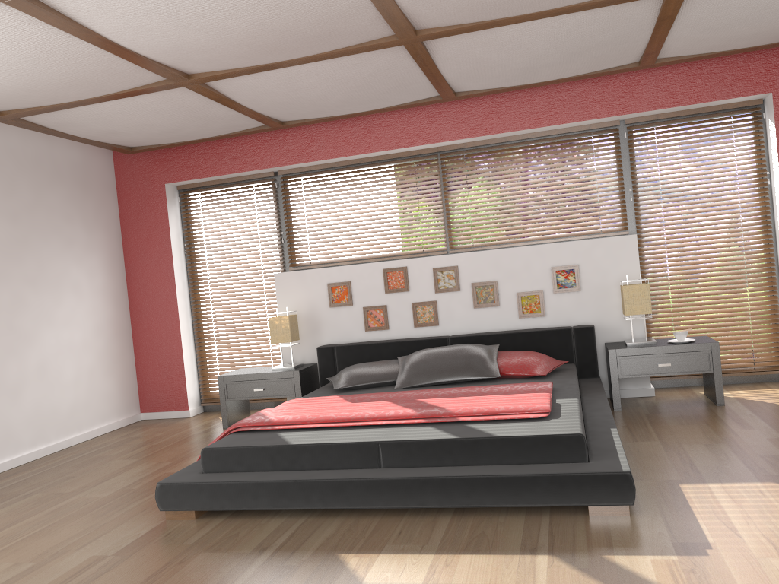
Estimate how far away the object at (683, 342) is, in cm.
463.2
